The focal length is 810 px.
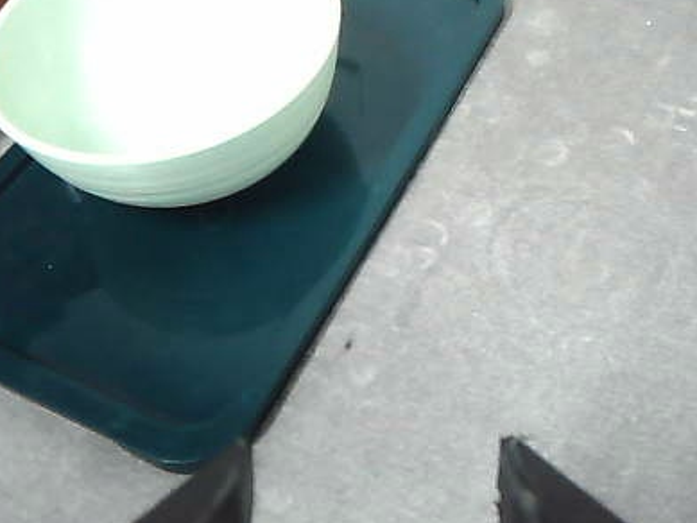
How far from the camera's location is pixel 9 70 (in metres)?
0.307

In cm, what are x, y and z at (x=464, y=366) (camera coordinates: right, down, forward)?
(4.0, 3.6, 27.9)

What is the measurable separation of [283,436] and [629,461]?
0.112m

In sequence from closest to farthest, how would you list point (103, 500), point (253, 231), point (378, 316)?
point (103, 500)
point (378, 316)
point (253, 231)

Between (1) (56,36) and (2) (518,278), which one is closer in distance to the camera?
(2) (518,278)

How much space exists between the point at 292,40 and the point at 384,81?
0.160 ft

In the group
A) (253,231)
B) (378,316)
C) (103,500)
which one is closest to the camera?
(103,500)

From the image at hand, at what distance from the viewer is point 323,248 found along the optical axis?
1.012ft

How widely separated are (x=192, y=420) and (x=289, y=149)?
10.3 centimetres

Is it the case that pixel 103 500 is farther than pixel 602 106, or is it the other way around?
pixel 602 106

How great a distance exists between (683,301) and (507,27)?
0.516 ft

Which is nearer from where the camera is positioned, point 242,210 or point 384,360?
point 384,360

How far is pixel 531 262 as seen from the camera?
0.983 feet

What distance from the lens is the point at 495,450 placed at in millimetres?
261

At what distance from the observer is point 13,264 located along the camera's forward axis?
12.65 inches

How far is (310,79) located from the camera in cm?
27.9

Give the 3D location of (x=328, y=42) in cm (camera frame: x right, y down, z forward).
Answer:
(-0.7, -7.7, 28.6)

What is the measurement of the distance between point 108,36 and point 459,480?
0.226 metres

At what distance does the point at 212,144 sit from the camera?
10.44 inches

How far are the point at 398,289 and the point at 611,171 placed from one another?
0.100 m

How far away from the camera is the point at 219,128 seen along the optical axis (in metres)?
0.343

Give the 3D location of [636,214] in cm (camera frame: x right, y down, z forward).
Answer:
(11.0, -1.8, 30.6)

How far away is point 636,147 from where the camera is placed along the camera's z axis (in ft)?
1.065
